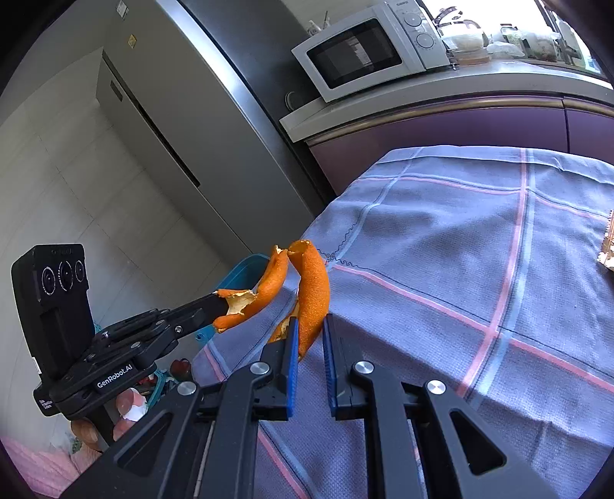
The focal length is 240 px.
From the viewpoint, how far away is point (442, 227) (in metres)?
0.183

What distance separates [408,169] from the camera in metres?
0.277

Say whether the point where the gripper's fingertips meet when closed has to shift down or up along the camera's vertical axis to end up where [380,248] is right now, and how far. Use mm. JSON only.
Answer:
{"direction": "up", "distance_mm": 52}

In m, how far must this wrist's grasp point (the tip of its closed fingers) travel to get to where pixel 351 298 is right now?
0.072

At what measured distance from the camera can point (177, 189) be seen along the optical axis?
1.067 meters

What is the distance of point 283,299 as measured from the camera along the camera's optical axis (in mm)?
235

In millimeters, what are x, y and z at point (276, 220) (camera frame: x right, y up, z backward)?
(-120, 167, -866)

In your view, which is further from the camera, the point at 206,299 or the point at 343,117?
the point at 343,117

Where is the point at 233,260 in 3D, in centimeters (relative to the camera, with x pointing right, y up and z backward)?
(-47.4, 2.9, -144.4)

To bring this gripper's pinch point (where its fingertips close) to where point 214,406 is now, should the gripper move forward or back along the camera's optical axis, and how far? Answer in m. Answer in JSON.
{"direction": "back", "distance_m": 0.065}

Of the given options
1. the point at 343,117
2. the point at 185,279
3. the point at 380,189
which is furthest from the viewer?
the point at 185,279

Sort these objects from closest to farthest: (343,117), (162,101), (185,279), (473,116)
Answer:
(473,116), (343,117), (162,101), (185,279)

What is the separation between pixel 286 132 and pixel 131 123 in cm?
88.2

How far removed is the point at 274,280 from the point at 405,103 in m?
0.498

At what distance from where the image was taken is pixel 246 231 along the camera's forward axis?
41.13 inches

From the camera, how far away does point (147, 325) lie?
0.154 meters

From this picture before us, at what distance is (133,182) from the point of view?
104.5 cm

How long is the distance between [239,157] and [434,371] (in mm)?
761

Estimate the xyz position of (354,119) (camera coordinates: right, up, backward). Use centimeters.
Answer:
(11.7, 37.2, -50.9)

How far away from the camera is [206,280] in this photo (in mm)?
1454

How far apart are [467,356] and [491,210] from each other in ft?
0.450

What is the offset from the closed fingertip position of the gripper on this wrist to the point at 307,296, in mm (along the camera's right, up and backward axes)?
(-2, 20, 2)

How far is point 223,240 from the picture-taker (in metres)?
1.268

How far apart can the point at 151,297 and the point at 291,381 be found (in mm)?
1478

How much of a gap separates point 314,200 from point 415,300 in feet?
2.083

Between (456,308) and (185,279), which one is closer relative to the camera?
(456,308)

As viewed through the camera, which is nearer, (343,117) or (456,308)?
(456,308)
